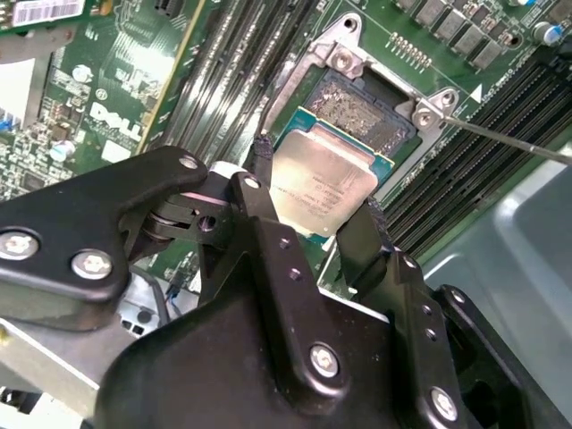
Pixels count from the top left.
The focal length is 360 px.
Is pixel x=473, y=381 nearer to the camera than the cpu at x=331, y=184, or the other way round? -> pixel x=473, y=381
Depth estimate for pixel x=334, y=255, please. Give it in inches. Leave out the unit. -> 8.5
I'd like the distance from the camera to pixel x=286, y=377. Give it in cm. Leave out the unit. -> 5.9
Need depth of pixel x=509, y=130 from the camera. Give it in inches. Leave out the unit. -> 6.6
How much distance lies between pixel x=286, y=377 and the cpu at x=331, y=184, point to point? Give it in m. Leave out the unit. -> 0.095
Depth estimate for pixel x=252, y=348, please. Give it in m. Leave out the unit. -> 0.065
